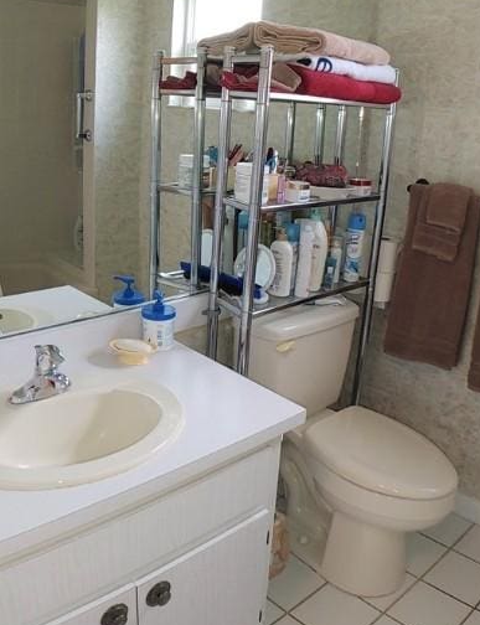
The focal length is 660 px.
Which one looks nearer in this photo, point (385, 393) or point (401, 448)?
point (401, 448)

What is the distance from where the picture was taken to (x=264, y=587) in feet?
5.56

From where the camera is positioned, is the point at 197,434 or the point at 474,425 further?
the point at 474,425

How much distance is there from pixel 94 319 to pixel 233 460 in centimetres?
58

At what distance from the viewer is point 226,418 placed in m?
1.47

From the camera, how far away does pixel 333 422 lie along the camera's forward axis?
2135 mm

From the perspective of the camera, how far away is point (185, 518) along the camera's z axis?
4.57 ft

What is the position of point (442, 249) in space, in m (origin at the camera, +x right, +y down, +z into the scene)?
(0.66, -0.21, 2.15)

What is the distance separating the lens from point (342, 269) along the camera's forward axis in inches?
89.3

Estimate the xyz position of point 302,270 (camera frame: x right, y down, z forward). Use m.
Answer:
(0.19, -0.13, 2.05)

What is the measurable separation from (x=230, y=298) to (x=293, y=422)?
555mm

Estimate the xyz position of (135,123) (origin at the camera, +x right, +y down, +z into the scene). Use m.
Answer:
(-0.28, -0.51, 1.76)

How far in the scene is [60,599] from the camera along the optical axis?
1.24 metres

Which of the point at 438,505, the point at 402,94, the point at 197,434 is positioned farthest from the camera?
the point at 402,94

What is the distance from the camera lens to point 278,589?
205cm

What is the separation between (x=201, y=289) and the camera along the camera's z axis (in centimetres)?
201

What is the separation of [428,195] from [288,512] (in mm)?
1174

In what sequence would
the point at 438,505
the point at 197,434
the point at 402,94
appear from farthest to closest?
1. the point at 402,94
2. the point at 438,505
3. the point at 197,434

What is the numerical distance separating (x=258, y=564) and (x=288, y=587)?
49 centimetres

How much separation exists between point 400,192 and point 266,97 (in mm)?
857

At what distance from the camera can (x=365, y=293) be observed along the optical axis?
234 cm

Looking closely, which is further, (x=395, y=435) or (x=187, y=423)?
(x=395, y=435)

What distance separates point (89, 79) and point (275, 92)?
48 centimetres
